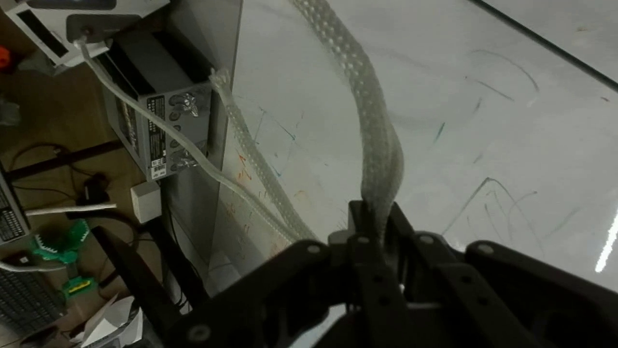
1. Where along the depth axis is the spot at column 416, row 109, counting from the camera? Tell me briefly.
408 millimetres, roughly.
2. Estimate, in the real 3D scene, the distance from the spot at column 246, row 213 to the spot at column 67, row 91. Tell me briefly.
451 millimetres
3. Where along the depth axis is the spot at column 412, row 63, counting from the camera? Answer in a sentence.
That's 392 millimetres.
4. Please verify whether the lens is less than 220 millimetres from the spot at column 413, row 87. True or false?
False
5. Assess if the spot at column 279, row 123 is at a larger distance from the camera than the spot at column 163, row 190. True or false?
False
